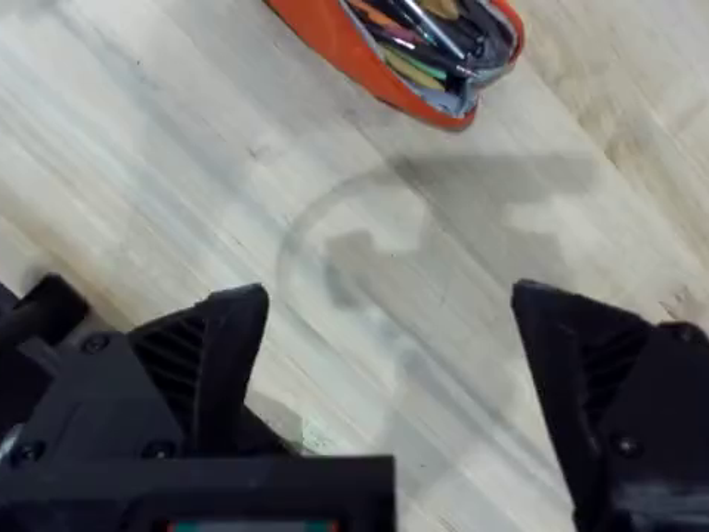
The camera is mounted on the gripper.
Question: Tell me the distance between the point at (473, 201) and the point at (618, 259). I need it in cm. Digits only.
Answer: 13.5

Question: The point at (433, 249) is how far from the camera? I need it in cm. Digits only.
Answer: 46.0

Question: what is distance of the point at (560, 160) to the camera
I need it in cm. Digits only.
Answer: 43.5

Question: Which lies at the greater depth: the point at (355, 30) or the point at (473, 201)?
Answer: point at (473, 201)

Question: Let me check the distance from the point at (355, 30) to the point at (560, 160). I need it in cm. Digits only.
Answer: 20.4

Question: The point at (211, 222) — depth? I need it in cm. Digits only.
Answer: 46.7

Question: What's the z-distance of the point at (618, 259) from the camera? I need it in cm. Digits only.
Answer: 45.1

